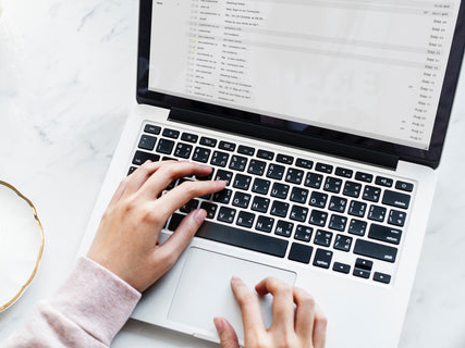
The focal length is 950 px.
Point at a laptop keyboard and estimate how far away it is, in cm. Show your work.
Pixel: (290, 203)
Edge pixels: (135, 151), (399, 240)
Size in the image = √((399 − 135)² + (240 − 151)²) = 279 px
Real size ≈ 26.7 cm
Depth = focal length × real size ÷ size in the image = 950 × 26.7 ÷ 279 = 90.9 cm
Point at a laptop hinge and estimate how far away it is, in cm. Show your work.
Pixel: (284, 138)
Edge pixels: (171, 112), (398, 162)
Size in the image = √((398 − 171)² + (162 − 112)²) = 232 px
Real size ≈ 22.9 cm
Depth = focal length × real size ÷ size in the image = 950 × 22.9 ÷ 232 = 93.8 cm
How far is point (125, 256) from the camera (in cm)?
89.2
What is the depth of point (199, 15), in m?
0.92
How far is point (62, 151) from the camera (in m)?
1.01
